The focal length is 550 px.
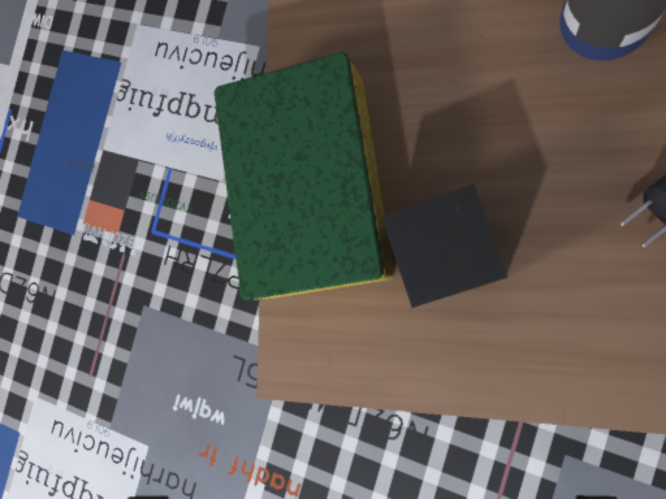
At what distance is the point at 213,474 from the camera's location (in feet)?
1.010

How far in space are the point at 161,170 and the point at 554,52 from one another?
0.740 ft

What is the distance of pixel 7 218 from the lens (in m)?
0.359

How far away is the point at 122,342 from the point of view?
0.329m

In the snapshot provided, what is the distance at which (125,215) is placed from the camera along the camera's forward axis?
334mm

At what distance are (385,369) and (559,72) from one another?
6.79 inches

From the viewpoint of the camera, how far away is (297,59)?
309mm

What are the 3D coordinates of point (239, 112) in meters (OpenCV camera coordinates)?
(-0.047, -0.069, 0.277)

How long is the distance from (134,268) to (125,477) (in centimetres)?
12.3

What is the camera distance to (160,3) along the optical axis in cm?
33.6

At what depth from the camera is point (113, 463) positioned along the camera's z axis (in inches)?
12.83

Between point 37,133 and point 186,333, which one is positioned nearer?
point 186,333

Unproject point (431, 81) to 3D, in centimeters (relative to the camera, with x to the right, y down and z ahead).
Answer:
(5.1, -8.8, 28.7)

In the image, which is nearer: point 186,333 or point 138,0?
point 186,333

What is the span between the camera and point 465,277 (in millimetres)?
235

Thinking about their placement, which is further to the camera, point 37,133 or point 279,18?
point 37,133

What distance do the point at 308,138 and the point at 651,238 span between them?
16.1 cm

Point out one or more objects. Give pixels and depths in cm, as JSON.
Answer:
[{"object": "sponge", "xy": [302, 179], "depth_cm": 26.6}, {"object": "cube", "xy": [444, 246], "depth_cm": 23.8}]
